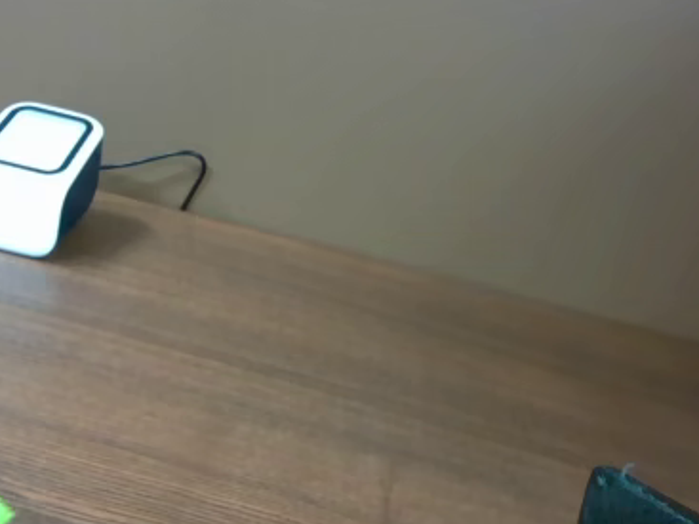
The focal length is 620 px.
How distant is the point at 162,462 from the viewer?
0.320 meters

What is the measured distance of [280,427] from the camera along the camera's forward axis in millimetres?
370

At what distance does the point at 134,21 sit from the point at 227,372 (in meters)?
0.344

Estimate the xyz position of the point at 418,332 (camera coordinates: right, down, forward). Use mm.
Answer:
(55, 59, 524)

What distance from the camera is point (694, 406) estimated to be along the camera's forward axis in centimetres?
53.7

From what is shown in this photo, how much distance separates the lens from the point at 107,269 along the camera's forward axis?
475 mm

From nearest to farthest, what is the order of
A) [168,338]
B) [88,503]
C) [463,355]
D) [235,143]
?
[88,503] → [168,338] → [463,355] → [235,143]

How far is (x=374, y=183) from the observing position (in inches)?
23.81

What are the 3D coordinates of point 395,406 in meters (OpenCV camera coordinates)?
(0.030, 0.098, 0.422)

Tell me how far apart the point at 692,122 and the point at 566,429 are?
1.014ft

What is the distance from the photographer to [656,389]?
54.6cm

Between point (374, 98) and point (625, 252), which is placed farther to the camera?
point (625, 252)

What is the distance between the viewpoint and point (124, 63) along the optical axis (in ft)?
1.837

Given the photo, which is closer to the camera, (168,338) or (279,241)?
(168,338)

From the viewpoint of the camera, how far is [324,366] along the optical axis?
0.440 m

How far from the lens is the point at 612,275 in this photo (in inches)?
25.25

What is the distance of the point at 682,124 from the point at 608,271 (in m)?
0.149

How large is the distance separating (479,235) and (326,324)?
0.692ft

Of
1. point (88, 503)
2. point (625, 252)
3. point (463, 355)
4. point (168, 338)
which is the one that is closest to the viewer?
point (88, 503)

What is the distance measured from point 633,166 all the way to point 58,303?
1.673 feet

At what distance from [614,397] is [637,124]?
0.243 meters

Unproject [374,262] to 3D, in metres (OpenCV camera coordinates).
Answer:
(0.023, 0.000, 0.623)

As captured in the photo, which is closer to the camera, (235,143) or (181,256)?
(181,256)
